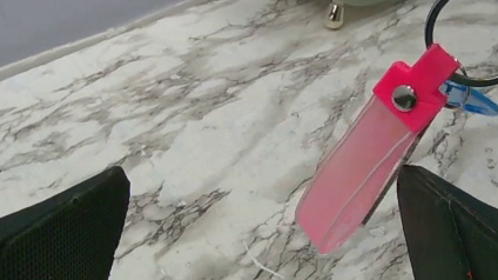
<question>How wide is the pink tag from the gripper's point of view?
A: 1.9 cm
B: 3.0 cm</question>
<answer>A</answer>
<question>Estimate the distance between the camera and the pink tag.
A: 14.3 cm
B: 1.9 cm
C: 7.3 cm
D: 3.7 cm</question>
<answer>A</answer>
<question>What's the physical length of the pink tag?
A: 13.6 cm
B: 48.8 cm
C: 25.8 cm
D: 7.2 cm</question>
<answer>D</answer>
